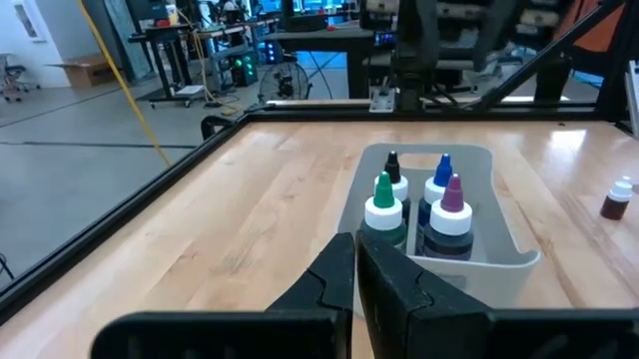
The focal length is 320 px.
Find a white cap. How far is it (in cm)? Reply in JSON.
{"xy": [451, 223], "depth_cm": 22.6}
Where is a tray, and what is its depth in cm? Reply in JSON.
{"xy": [491, 277], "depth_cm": 20.7}
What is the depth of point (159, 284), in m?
0.32
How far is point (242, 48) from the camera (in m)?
4.07
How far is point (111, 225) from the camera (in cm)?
40.7
